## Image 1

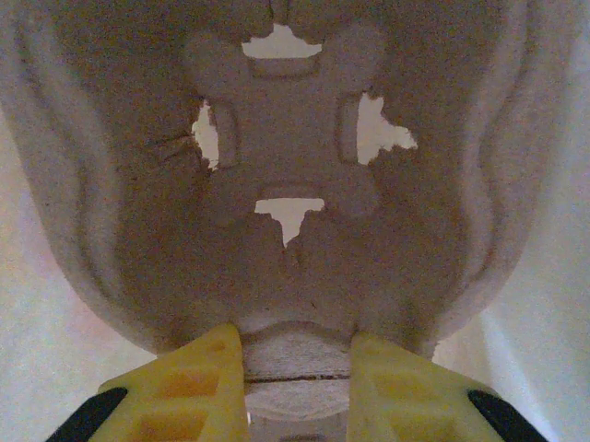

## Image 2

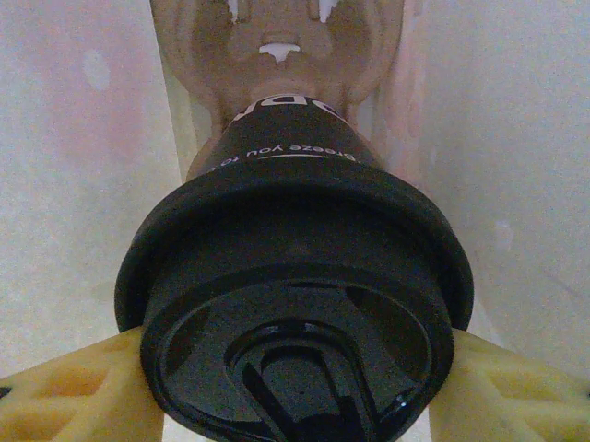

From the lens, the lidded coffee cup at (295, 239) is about 0.068 m away.
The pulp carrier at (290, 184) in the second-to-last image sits 0.113 m from the camera.
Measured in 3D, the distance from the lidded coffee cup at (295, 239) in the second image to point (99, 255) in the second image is 0.219 m.
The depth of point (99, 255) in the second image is 0.242 m.
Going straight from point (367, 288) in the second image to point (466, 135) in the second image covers 0.191 m.
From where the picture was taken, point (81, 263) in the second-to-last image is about 0.079 m away.
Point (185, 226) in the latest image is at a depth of 0.079 m.
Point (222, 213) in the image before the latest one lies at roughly 0.110 m from the camera.
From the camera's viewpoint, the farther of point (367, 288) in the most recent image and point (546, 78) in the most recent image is point (546, 78) in the most recent image.
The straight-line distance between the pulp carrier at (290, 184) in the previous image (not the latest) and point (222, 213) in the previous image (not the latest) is 0.023 m.
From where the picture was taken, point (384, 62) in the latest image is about 0.194 m away.
